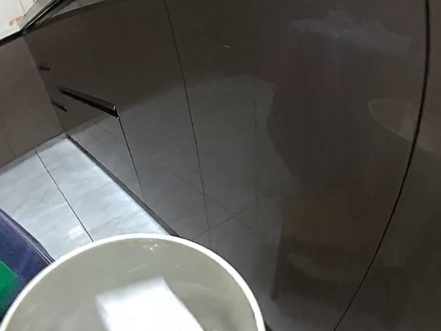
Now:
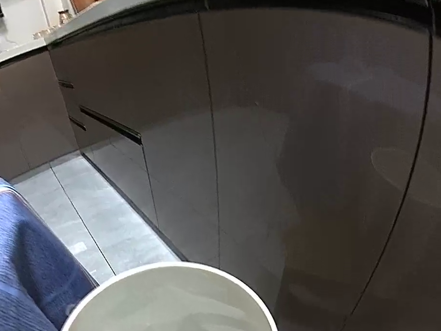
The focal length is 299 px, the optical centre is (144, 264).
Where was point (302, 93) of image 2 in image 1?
[275, 24]
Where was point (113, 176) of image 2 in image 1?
[98, 155]
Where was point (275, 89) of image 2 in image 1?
[244, 25]
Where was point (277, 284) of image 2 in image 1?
[275, 256]
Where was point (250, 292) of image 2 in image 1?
[223, 263]
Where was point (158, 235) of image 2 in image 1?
[147, 211]
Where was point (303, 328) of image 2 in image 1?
[309, 304]
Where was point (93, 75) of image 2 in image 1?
[66, 52]
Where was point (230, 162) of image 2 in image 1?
[206, 120]
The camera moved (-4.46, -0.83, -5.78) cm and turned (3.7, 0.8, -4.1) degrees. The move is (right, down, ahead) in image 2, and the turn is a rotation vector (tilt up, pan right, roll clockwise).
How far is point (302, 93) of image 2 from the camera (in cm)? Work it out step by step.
In image 1: (275, 24)
Lens distortion: too large to triangulate
Estimated depth ≈ 26.5 cm
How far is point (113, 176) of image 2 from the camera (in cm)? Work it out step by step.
In image 1: (98, 155)
Lens distortion: too large to triangulate
Estimated depth ≈ 127.8 cm
